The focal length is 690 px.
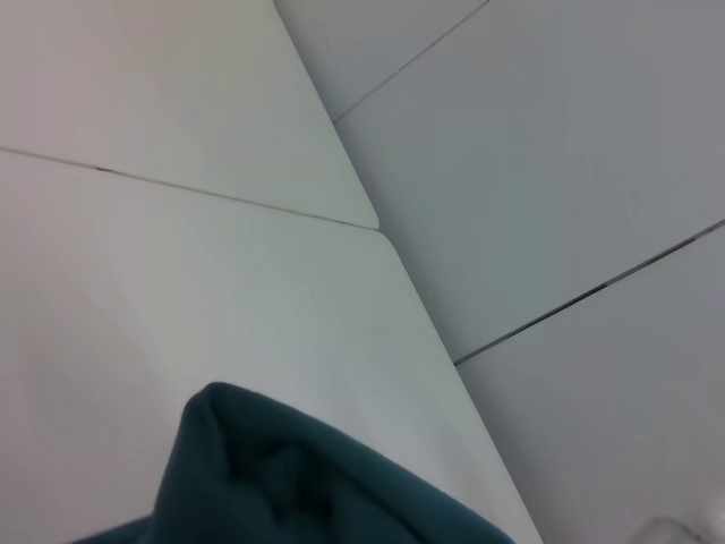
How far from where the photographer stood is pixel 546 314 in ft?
2.756

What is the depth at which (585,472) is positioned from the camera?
81.6cm

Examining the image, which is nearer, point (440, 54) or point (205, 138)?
point (205, 138)

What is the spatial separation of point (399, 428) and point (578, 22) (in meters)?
0.530

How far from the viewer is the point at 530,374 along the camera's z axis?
848mm

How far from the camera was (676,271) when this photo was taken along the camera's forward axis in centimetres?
77.5

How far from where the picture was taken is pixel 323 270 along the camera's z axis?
2.340ft

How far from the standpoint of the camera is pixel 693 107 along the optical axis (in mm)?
770

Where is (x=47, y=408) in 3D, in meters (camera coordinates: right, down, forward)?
(-0.163, 0.070, 0.369)

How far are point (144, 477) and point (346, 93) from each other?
0.697m

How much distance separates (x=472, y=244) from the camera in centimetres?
88.6

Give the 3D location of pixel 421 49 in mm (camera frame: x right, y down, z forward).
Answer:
(89, -303, 923)

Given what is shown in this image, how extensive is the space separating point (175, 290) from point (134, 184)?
9.3 cm

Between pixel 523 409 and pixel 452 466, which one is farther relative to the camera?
pixel 523 409

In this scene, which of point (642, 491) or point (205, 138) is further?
point (642, 491)

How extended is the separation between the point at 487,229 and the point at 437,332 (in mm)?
148

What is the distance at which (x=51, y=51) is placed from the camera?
1.753ft
